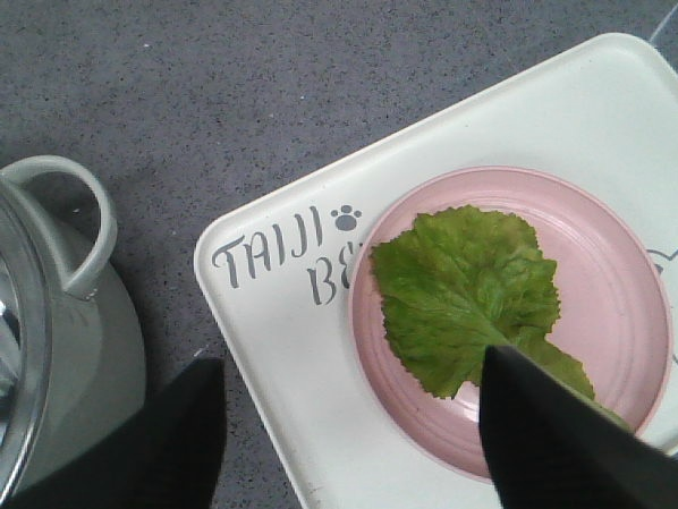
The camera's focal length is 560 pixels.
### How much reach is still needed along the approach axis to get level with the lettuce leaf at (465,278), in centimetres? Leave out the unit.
22.7

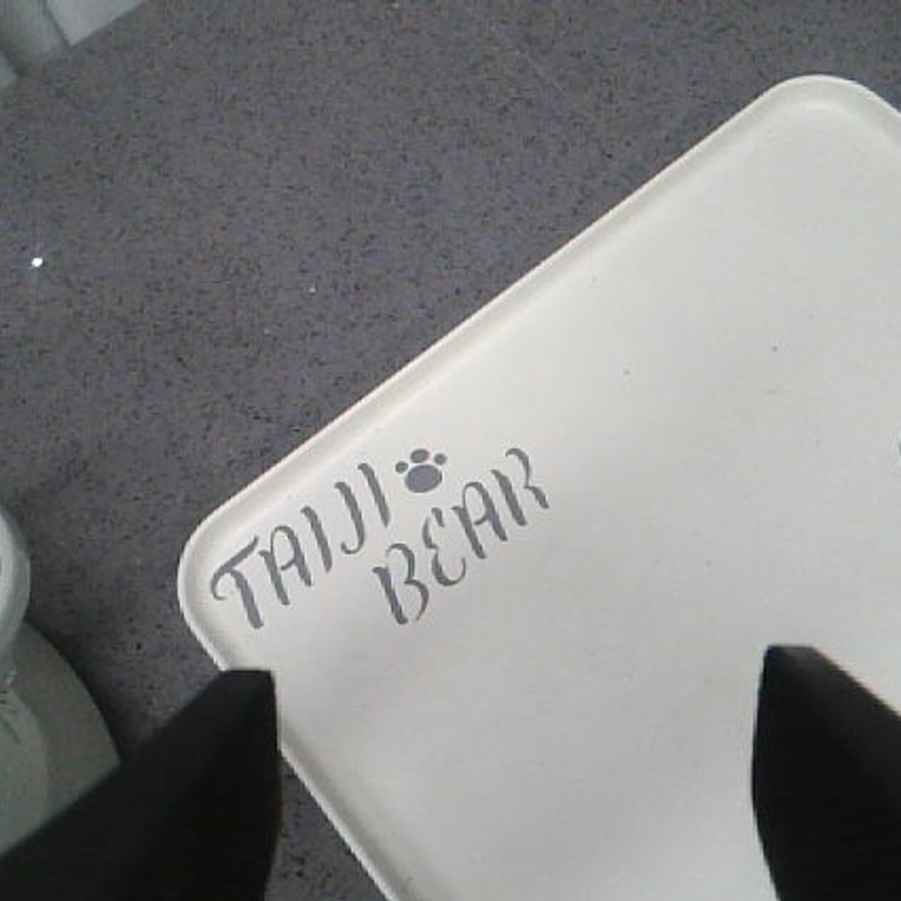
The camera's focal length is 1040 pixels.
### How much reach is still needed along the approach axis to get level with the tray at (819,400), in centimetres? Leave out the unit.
30.8

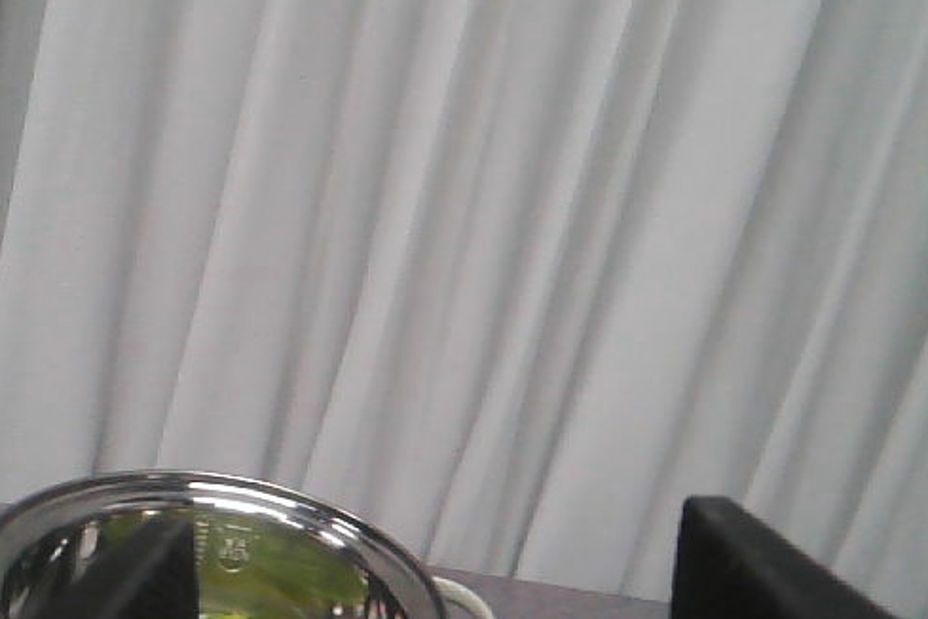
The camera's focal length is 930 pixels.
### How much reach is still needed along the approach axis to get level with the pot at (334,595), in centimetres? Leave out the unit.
34.9

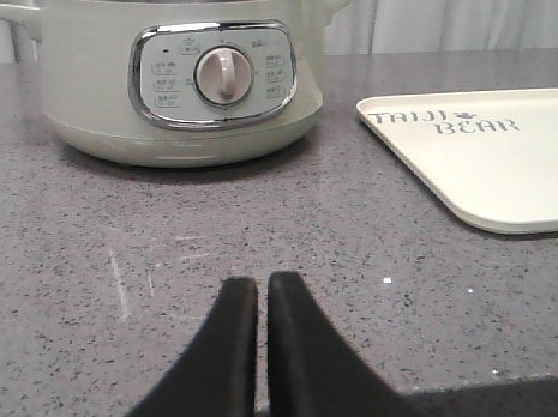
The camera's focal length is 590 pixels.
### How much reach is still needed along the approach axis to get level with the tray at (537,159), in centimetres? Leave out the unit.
34.3

